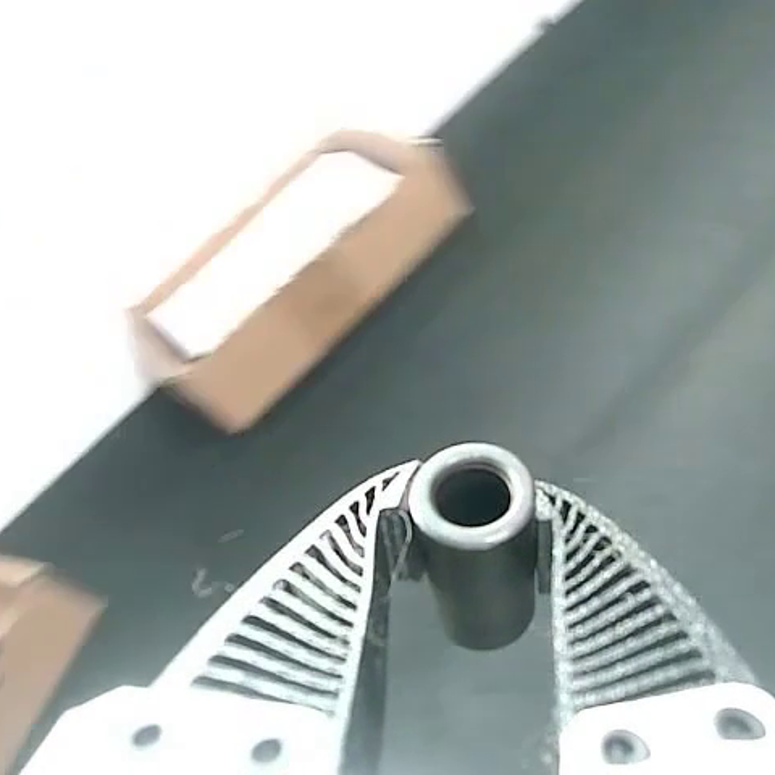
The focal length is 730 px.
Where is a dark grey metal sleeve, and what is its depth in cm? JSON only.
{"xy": [472, 493], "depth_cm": 12.8}
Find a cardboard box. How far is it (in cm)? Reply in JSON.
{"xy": [242, 378], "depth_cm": 45.8}
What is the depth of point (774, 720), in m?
0.078
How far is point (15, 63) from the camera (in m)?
0.454
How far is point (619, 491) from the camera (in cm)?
32.7
